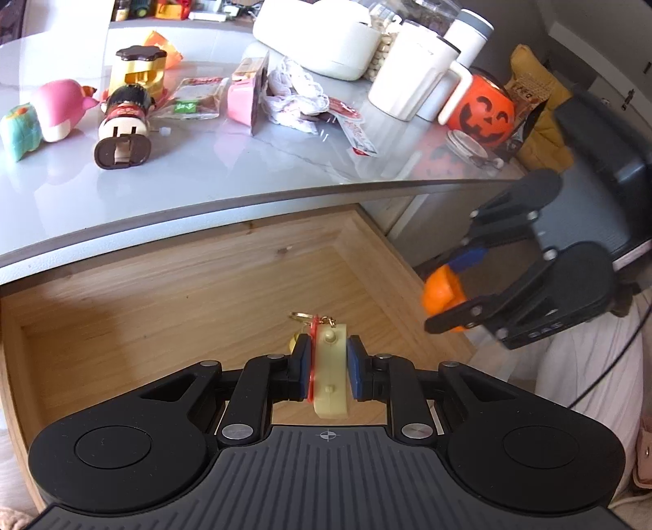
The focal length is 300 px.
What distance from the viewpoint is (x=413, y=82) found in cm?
34.6

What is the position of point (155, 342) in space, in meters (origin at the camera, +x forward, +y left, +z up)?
(0.233, 0.150, -0.063)

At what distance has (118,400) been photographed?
0.061m

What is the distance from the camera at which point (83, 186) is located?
0.116 m

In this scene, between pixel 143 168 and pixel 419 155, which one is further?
pixel 419 155

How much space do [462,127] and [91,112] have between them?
572 millimetres

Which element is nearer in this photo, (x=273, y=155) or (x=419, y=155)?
(x=273, y=155)

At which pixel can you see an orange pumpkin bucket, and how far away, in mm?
(485, 112), 449 mm

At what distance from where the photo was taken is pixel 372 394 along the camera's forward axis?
0.325 feet

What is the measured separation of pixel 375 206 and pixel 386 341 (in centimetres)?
17.1

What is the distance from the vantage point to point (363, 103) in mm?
376

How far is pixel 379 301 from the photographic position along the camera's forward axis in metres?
0.372

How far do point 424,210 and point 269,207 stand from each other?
256mm

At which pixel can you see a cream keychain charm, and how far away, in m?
(331,367), 0.122 m

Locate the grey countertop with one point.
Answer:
(245, 163)

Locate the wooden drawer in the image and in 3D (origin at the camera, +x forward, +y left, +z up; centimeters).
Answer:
[196,285], at (28.1, 12.7, -1.6)

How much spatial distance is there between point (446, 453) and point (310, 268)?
312mm

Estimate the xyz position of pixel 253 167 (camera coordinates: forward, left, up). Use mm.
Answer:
(179, 45, 63)

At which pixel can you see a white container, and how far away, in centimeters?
(322,41), 35.1 centimeters

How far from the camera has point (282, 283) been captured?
32.9 cm

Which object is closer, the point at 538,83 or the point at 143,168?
the point at 143,168

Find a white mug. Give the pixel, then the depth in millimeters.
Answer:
[412, 86], 350 millimeters

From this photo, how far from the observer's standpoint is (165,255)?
0.781ft
